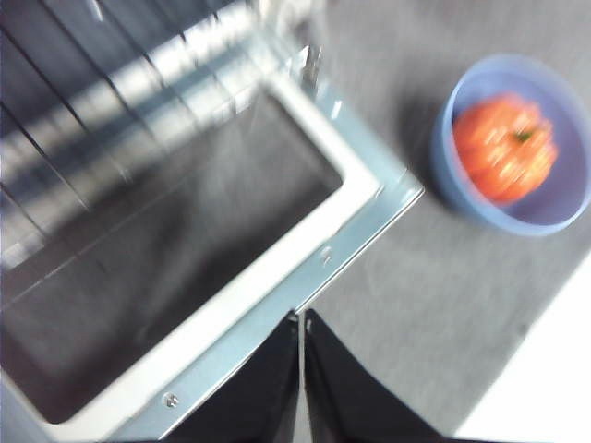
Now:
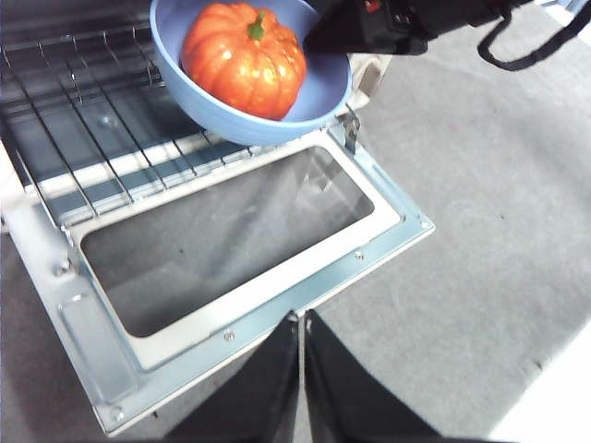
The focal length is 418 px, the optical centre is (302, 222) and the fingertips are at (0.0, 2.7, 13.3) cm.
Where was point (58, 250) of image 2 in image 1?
out of view
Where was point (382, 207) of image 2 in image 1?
[357, 171]
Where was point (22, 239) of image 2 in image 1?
out of view
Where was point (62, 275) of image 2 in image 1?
out of view
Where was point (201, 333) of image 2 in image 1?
[137, 400]
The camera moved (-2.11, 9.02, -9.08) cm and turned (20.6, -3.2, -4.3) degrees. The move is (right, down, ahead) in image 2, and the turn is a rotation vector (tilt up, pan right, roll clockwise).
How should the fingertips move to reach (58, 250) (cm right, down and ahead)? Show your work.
Match in image 1: out of view, so can't triangulate
Depth by eye ≈ 28.3 cm
Right of the camera = (x - centre x) × depth / focal length = (58 - 302) × 28.3 / 418 = -16.5 cm
Down from the camera = (y - centre y) × depth / focal length = (250 - 222) × 28.3 / 418 = 1.9 cm
From the fingertips = (right, down, depth) - fingertips = (-16.5, 1.9, 28.3) - (0.0, 2.7, 13.3) = (-16.5, -0.8, 15.0) cm
Would closing now pinch that exact spot? no
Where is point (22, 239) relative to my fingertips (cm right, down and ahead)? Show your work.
Match in image 1: out of view, so can't triangulate
Depth by eye ≈ 28.2 cm
Right of the camera ≈ -18.7 cm
Down from the camera ≈ 1.2 cm
From the fingertips = (right, down, depth) - fingertips = (-18.7, 1.2, 28.2) - (0.0, 2.7, 13.3) = (-18.7, -1.5, 14.9) cm
Would closing now pinch that exact spot? no
